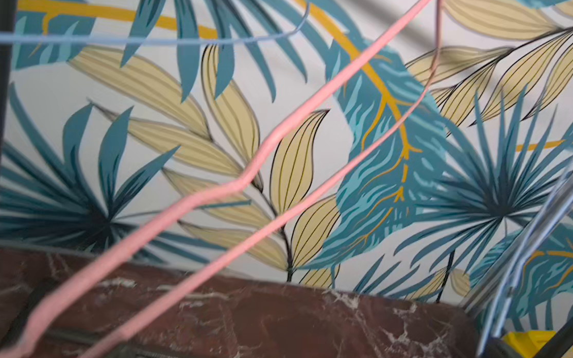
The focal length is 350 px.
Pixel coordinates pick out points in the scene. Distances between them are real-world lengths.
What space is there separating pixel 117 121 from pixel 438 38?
48.2 centimetres

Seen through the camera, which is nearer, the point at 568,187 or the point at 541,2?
the point at 541,2

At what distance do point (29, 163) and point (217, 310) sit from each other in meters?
0.343

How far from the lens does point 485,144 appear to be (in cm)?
65.8

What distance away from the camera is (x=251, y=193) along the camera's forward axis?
0.604 m

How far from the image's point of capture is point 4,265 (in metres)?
0.511

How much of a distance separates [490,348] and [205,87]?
46.3 centimetres

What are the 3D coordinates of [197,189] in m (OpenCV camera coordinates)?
(-0.143, 0.014, 0.577)

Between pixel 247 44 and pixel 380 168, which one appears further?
pixel 380 168

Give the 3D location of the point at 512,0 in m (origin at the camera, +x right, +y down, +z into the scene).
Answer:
(0.358, -0.265, 0.510)

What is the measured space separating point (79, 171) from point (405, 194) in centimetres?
56.6

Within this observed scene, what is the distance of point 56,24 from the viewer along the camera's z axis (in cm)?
41.6

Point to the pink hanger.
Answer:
(285, 130)

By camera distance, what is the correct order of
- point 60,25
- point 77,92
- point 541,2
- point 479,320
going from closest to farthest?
point 60,25, point 77,92, point 541,2, point 479,320

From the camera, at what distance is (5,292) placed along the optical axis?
0.484m

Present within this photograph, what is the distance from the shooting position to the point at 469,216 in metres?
0.759

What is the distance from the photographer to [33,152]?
0.492 m

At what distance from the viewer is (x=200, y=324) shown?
562 mm
